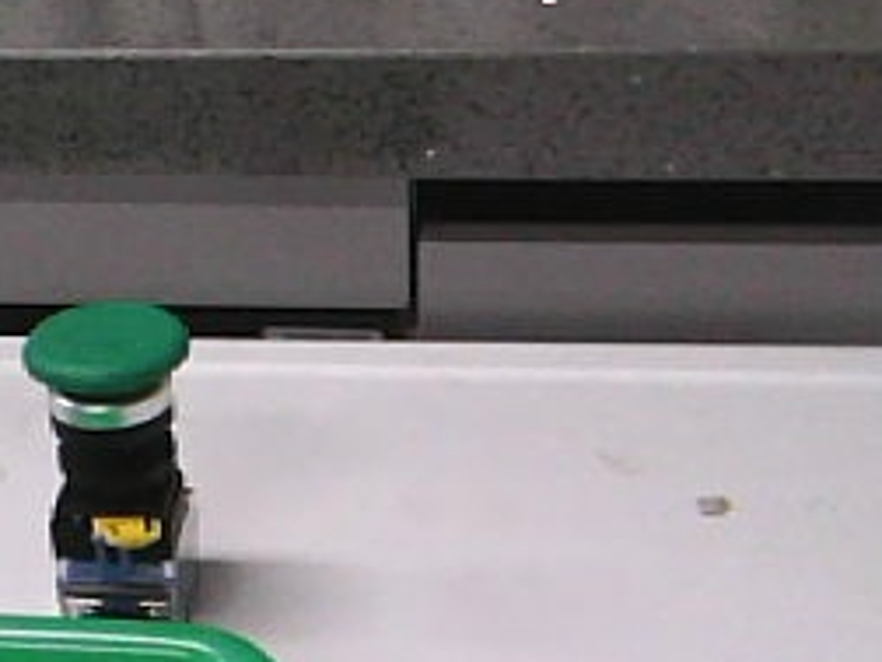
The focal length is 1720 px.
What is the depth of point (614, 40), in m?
0.50
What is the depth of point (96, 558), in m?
0.40
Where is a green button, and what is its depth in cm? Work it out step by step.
Location: (103, 352)
Edge pixels: (26, 352), (187, 352)
Size in the image = 187 − 26 = 161 px
Real size ≈ 3.7 cm
Distance = focal length × real size / size in the image = 1720 × 3.7 / 161 = 39.5 cm
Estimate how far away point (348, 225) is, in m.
0.55
